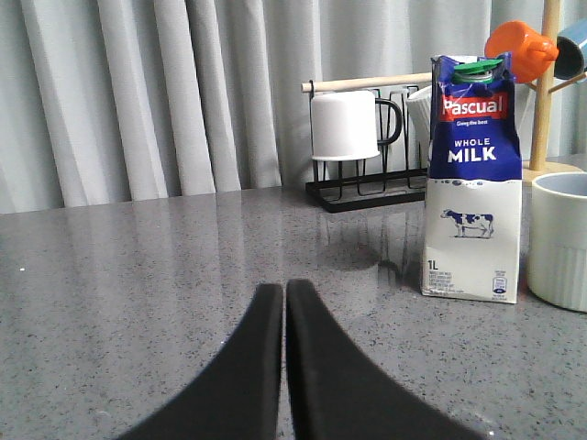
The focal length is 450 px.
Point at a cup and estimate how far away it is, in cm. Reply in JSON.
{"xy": [559, 241], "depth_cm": 35.6}
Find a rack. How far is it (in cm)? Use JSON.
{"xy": [368, 189], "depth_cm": 71.0}
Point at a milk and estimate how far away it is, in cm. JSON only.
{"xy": [472, 183], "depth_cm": 35.6}
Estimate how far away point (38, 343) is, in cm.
36.6
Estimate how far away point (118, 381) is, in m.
0.314
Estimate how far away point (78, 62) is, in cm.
70.6
